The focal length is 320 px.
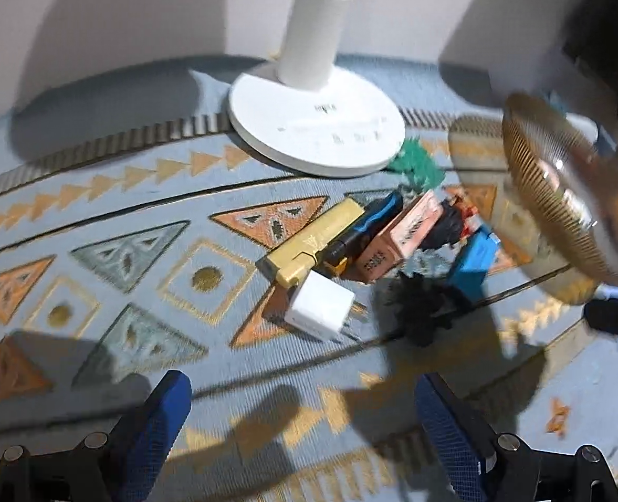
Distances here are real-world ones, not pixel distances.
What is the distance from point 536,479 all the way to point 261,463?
140mm

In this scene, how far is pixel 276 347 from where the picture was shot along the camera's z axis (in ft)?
0.584

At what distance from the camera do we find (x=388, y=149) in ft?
0.838

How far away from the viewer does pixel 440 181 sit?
26.6cm

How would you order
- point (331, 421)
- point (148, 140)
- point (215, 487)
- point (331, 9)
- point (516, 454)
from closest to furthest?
1. point (516, 454)
2. point (215, 487)
3. point (331, 421)
4. point (331, 9)
5. point (148, 140)

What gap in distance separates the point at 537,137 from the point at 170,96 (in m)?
0.472

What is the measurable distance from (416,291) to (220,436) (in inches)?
5.81

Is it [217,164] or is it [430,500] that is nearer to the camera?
[430,500]

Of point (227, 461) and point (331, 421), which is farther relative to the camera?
point (331, 421)

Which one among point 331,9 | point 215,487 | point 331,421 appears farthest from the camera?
point 331,9

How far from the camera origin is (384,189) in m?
0.256

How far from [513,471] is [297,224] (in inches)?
7.52

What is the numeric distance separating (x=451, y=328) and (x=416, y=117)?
0.232 meters

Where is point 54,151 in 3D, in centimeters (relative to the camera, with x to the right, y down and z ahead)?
(-21.9, -9.5, 20.8)

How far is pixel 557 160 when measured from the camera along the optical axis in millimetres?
371

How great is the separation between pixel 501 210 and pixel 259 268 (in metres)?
0.249

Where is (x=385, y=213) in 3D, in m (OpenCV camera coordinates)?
(0.052, -0.026, 0.215)

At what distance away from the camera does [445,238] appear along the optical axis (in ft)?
0.727

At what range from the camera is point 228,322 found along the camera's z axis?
17.9 cm

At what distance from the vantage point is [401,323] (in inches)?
7.95

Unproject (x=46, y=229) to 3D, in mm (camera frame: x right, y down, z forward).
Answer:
(-189, -22, 177)

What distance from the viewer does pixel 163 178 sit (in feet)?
0.709

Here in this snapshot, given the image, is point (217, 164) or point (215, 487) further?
point (217, 164)
